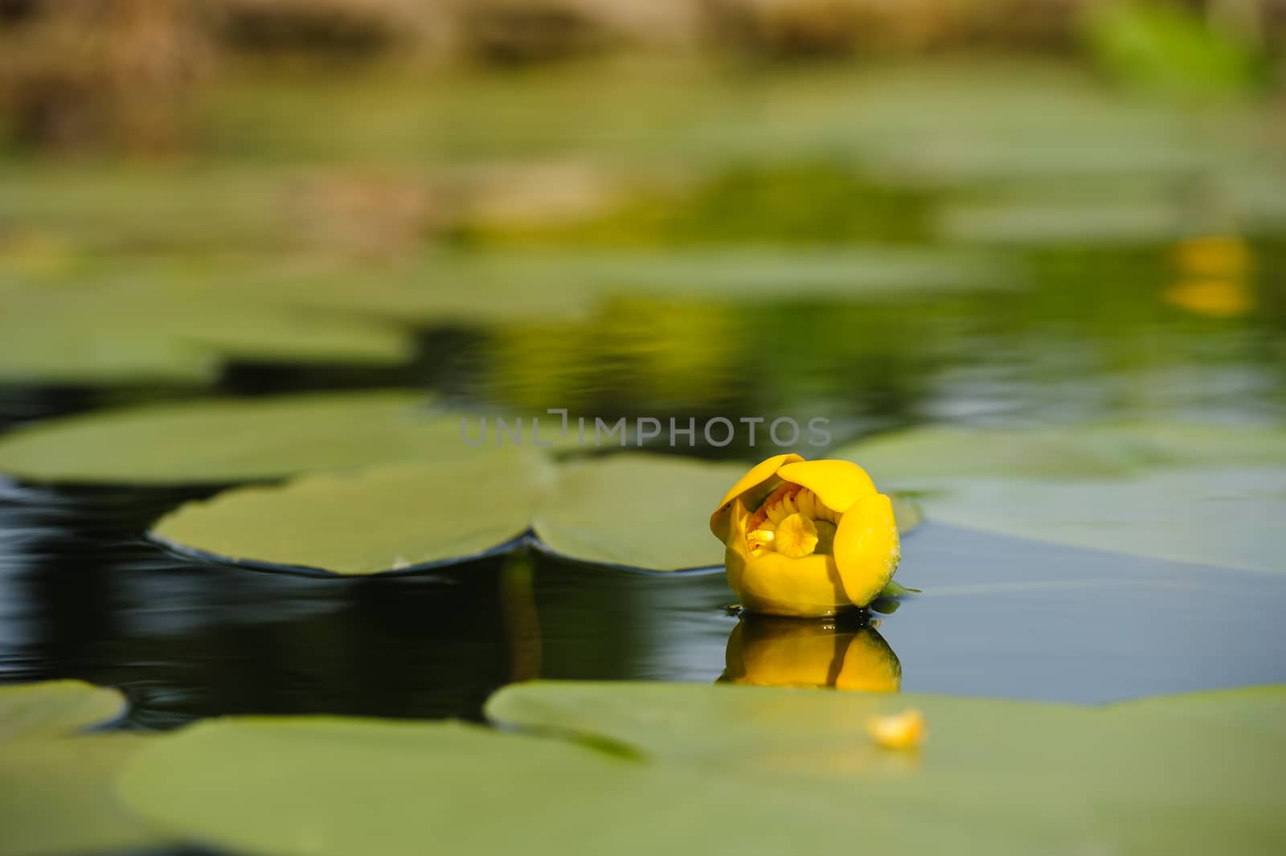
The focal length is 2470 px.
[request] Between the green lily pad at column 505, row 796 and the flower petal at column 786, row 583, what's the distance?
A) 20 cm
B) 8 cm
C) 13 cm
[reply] C) 13 cm
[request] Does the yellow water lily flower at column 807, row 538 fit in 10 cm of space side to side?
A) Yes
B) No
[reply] A) Yes
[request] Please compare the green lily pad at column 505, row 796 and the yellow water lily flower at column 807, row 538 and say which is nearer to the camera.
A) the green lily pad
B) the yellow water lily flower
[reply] A) the green lily pad
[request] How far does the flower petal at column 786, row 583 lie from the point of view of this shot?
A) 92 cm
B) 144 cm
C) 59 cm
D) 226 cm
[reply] C) 59 cm
